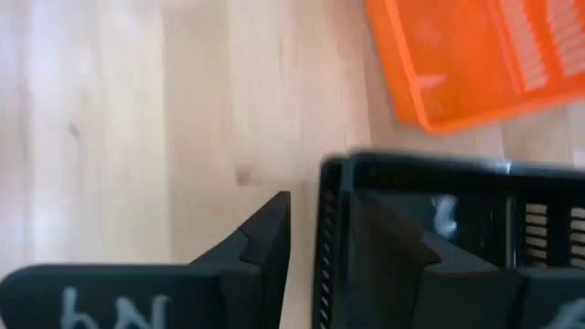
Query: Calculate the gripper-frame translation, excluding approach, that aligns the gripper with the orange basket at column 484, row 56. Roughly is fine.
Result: 13 cm to the right, 5 cm up
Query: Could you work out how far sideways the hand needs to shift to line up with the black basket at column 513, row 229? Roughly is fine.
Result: 14 cm to the right
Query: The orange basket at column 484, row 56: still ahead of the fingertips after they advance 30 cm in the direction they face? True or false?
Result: False
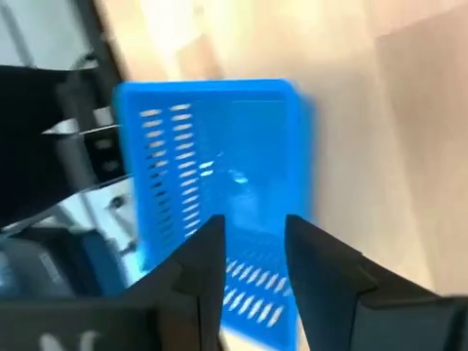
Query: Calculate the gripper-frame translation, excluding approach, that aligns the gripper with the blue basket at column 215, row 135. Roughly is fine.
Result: 2 cm to the left, 0 cm up
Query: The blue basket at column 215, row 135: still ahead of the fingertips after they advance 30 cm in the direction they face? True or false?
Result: False
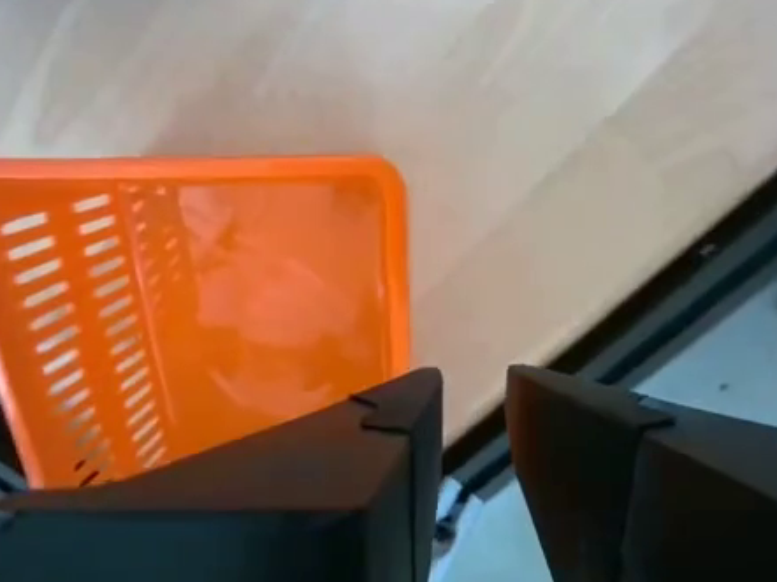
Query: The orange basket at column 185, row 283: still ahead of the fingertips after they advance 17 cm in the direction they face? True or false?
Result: False
